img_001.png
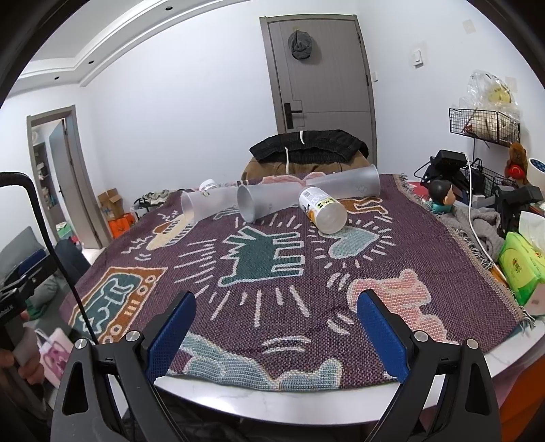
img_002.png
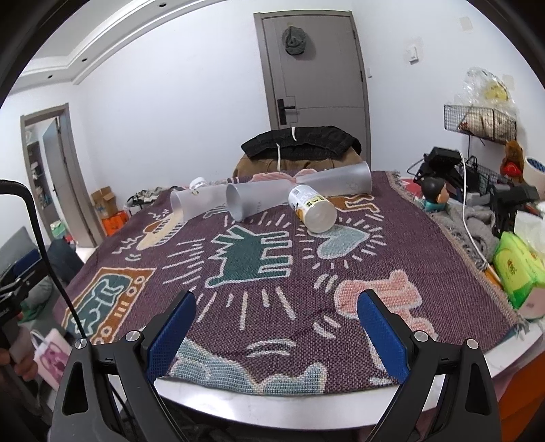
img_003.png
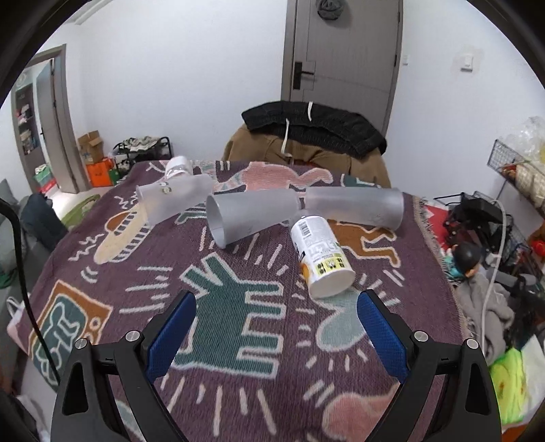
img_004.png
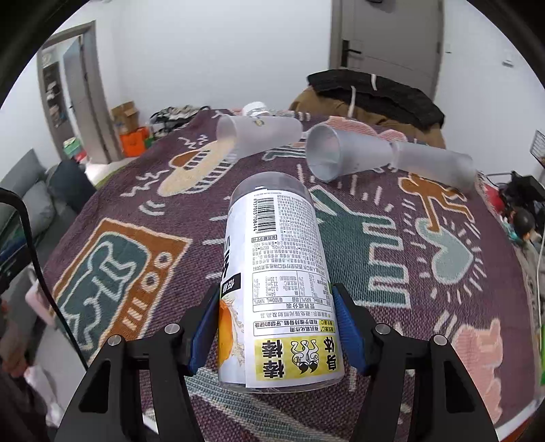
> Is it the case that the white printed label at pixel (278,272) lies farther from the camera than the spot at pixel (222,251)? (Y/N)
N
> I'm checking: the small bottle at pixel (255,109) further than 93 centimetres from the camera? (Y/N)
N
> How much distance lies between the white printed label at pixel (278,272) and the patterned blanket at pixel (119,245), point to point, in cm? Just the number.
24.0
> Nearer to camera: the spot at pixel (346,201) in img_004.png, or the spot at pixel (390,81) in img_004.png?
spot at pixel (346,201) in img_004.png
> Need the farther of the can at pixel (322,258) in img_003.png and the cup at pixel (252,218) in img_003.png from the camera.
cup
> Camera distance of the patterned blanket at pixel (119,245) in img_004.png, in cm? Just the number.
21.8
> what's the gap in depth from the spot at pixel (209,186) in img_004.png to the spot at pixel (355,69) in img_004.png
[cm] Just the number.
81.8
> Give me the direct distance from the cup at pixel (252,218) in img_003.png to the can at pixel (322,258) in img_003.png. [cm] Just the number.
12.2
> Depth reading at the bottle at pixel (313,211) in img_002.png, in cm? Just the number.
34.7
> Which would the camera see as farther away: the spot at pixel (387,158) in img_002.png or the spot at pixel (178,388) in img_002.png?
spot at pixel (387,158) in img_002.png
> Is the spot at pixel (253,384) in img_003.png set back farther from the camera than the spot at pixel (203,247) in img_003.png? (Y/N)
N
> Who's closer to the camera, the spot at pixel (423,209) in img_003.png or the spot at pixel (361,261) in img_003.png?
spot at pixel (361,261) in img_003.png
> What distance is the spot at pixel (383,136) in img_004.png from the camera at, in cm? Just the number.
40.5
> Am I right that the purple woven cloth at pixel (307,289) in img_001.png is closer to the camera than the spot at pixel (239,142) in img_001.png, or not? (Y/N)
Y
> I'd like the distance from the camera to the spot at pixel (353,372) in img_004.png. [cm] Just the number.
13.4
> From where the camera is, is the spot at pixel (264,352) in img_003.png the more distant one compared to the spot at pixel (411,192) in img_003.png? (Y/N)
N
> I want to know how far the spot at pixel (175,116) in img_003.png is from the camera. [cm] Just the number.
147.8
